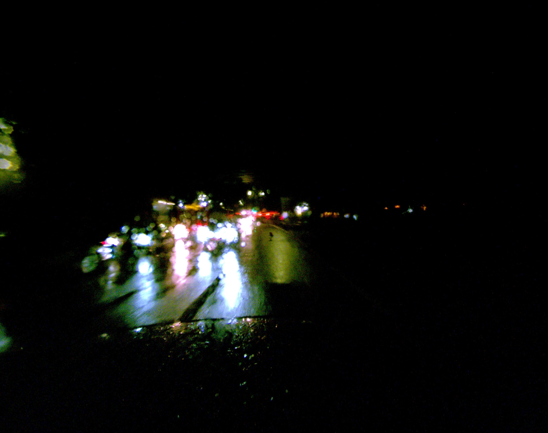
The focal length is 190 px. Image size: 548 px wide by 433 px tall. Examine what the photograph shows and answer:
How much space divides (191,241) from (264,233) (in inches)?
265

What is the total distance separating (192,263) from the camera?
7.62 m

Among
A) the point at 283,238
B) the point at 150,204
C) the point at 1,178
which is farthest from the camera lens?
the point at 150,204

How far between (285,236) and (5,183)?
15069mm

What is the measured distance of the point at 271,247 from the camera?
10603mm

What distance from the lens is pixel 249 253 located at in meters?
9.06

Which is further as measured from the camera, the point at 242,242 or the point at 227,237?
the point at 242,242

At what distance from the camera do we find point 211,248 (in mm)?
10247

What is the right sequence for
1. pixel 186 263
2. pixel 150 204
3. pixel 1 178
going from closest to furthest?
pixel 186 263
pixel 1 178
pixel 150 204

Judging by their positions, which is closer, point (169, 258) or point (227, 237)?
point (169, 258)

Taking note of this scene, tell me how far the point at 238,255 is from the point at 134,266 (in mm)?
3971

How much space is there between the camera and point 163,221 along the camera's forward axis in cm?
2027

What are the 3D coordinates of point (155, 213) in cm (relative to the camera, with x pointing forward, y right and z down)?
(1883, -1171, -47)

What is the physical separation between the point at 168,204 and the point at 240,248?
14.8 metres

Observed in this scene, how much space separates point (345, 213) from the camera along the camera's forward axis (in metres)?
65.7

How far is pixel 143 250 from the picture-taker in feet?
29.5

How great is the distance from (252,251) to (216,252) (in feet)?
6.59

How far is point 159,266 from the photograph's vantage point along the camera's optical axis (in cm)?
715

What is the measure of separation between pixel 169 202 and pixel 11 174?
12920mm

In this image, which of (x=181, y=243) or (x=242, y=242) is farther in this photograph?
(x=181, y=243)

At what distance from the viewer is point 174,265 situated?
7341 millimetres

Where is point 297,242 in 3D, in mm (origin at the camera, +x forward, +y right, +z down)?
(12077, 1405, 1517)

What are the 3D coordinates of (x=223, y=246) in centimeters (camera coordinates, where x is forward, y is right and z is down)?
(1043, -281, 151)
